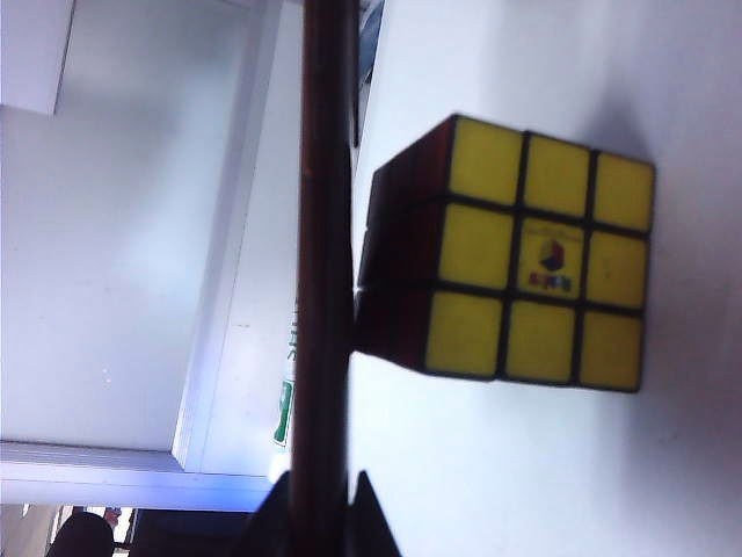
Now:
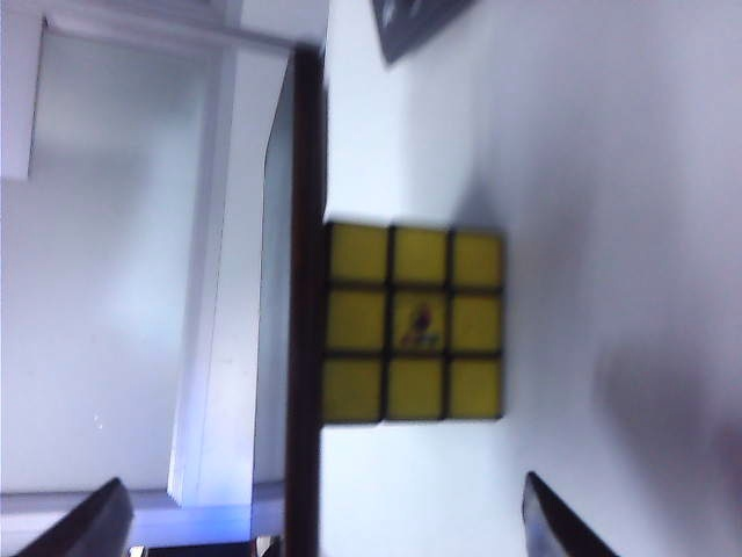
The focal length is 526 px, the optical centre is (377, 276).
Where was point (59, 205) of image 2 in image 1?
[84, 146]
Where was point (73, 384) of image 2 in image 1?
[83, 335]
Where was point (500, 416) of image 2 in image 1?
[637, 390]
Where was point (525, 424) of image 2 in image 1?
[676, 401]
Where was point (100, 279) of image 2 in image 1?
[120, 227]
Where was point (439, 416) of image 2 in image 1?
[567, 380]
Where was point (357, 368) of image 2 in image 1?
[473, 308]
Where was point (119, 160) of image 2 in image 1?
[150, 105]
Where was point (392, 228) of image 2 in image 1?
[528, 134]
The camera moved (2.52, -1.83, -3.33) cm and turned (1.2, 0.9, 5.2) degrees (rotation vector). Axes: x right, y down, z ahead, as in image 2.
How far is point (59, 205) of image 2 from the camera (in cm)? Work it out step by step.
Same point in image 1: (84, 146)
Lens distortion: small
Corrected for the turn = (84, 146) rotated by (-1.2, -0.9, -5.2) degrees = (64, 184)
Disparity in y = 184 - 205 = -21 px
Pixels from centre = 184 - 276 = -92 px
Depth = (focal length * move down - pixels from centre * move ahead) / disparity = (526 * (-1.83) - (-92) * (-3.33)) / (-21) = (-962.58 - 306.36) / (-21) = -1268.94 / (-21) = 60.4 cm
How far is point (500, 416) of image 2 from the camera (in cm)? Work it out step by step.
Same point in image 1: (637, 390)
Lens distortion: small
Corrected for the turn = (637, 390) rotated by (-1.2, -0.9, -5.2) degrees = (638, 377)
Disparity in x = 638 - 500 = 138 px
Pixels from centre = 638 - 377 = 261 px
Depth = (focal length * move right - pixels from centre * move ahead) / disparity = (526 * 2.52 - 261 * (-3.33)) / 138 = (1325.52 - (-869.13)) / 138 = 2194.65 / 138 = 15.9 cm
